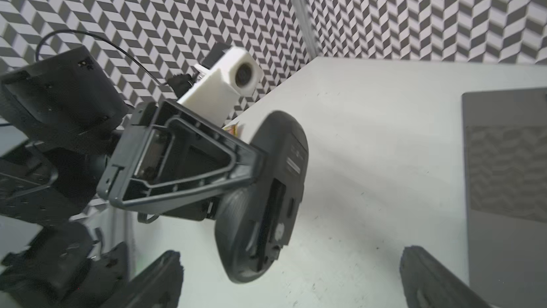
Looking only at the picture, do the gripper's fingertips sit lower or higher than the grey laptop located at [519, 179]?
Lower
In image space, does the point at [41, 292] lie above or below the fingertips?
Below
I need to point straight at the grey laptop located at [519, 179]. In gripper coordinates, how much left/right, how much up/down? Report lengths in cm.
right: 26.0, down: 6.3
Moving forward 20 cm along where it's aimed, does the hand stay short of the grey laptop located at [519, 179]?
No
